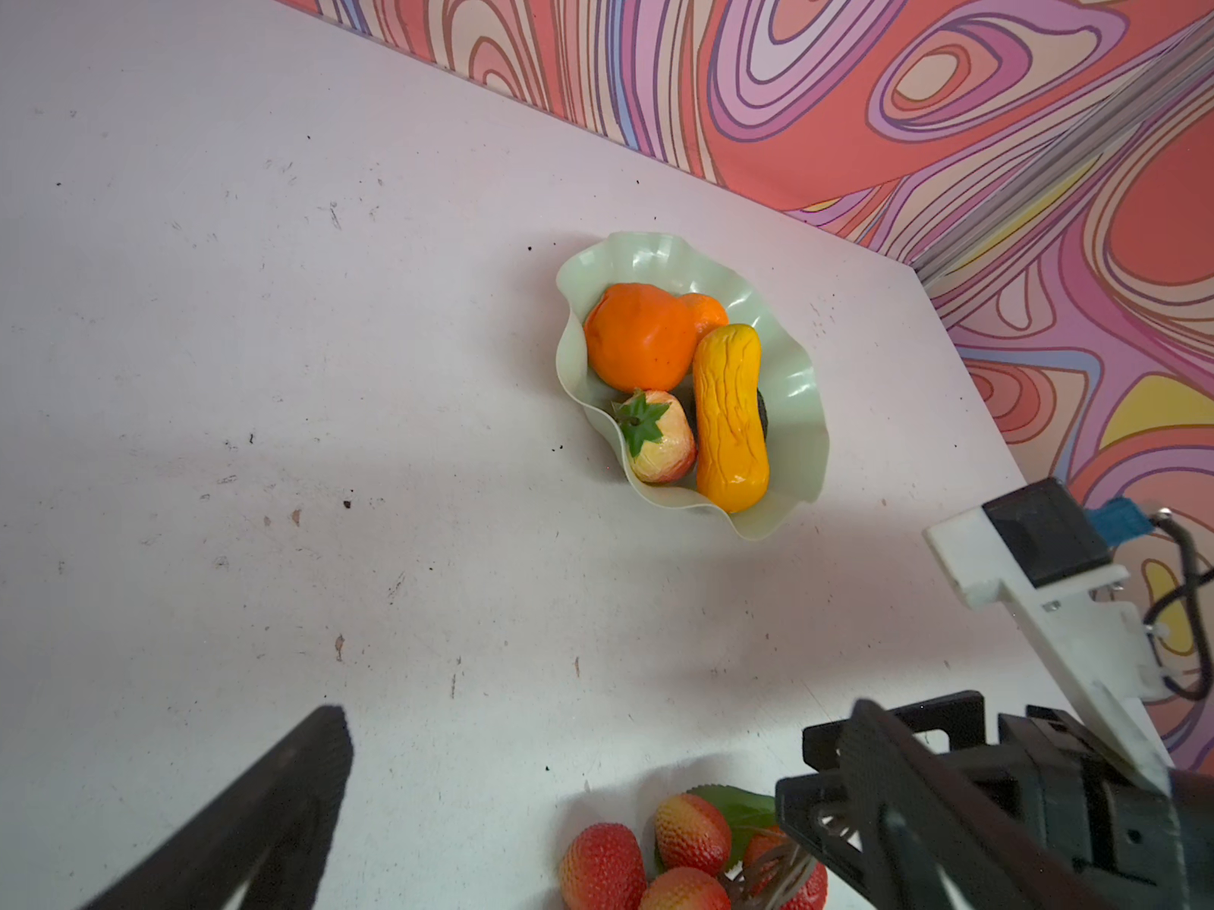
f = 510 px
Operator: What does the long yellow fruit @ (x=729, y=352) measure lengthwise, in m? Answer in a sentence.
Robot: At full length, the long yellow fruit @ (x=729, y=352) measures close to 0.11 m.
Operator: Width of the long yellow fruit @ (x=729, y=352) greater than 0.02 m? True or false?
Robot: true
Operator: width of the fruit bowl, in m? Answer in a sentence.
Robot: In reality, the fruit bowl is 0.22 m wide.
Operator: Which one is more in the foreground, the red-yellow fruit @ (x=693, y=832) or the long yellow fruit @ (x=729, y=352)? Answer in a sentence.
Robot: The nearer to the camera, of the red-yellow fruit @ (x=693, y=832) and the long yellow fruit @ (x=729, y=352), is the red-yellow fruit.
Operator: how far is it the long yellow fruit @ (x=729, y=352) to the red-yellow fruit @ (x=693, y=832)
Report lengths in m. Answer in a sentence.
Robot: Taking depth into account, the long yellow fruit @ (x=729, y=352) and the red-yellow fruit @ (x=693, y=832) are 0.25 m apart.
